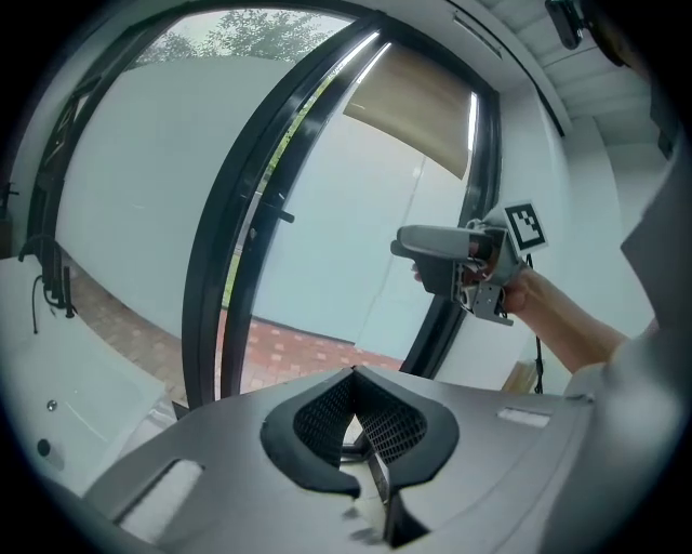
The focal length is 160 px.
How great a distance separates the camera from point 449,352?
591 millimetres

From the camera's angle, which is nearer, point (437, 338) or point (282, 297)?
point (282, 297)

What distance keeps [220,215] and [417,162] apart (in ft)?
2.172

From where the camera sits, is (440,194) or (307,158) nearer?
(307,158)

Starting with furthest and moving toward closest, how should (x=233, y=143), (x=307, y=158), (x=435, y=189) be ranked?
(x=435, y=189) > (x=307, y=158) > (x=233, y=143)

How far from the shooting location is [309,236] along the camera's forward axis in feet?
1.579

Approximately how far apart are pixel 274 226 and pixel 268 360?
1200mm

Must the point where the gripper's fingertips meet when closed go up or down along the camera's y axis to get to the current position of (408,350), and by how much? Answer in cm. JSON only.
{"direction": "down", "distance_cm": 23.6}

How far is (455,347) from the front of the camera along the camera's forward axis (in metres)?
0.572

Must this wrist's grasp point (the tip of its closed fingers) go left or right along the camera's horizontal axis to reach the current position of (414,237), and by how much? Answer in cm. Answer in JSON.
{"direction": "right", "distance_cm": 6.4}

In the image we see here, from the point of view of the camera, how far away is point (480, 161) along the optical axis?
21.22 inches

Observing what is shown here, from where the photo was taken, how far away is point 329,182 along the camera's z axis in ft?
1.532

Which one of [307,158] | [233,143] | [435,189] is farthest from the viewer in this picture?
[435,189]

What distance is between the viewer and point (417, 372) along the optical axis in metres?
0.621

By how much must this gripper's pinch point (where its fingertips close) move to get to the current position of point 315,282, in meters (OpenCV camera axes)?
(-0.112, -0.037, 0.394)

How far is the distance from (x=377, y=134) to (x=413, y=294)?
59.7 cm

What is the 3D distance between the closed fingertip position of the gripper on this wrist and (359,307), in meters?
0.433

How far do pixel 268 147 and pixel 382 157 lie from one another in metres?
0.365

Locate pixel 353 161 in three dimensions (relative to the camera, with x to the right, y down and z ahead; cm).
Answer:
(1.5, -38.2, 46.9)

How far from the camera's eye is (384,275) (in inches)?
21.20

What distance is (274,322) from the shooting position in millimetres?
501

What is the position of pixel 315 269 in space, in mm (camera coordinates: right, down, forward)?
(-103, -24, 498)

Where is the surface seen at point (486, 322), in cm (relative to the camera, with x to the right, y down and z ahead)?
(51.4, 16.9, 49.1)

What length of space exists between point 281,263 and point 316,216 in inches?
7.00

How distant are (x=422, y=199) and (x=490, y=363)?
2.078 feet

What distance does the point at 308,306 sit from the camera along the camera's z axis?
1.676 feet
